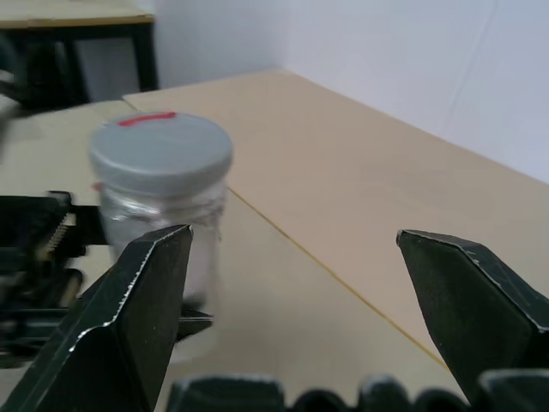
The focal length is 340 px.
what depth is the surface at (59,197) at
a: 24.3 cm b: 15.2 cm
b
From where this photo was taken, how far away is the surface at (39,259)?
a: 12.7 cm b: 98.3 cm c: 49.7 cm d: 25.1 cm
a
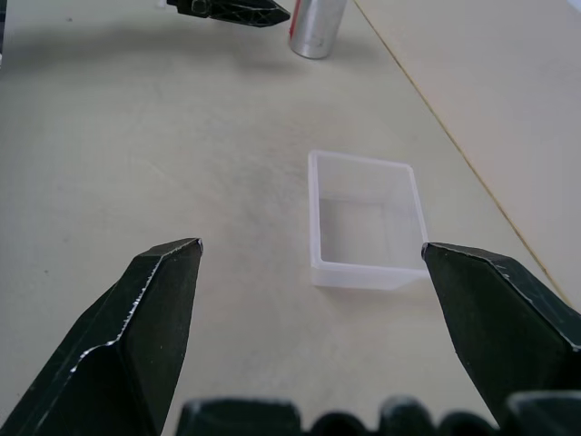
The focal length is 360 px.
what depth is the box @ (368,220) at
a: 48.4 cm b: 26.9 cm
b
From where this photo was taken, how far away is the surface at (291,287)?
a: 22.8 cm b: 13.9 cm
a
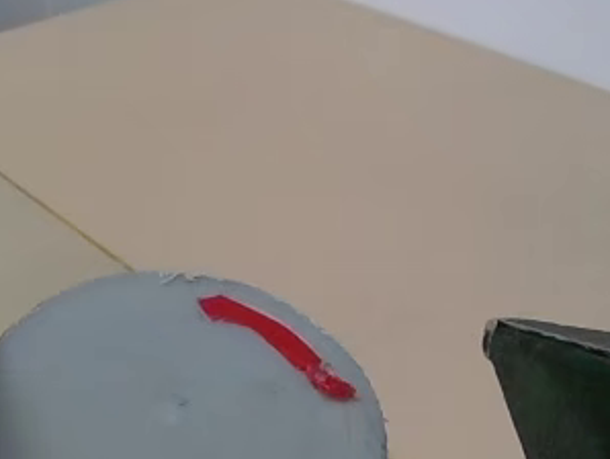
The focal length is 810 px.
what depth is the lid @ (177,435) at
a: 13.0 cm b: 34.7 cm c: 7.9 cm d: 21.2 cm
c
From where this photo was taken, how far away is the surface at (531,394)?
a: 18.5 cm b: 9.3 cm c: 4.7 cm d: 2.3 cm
b
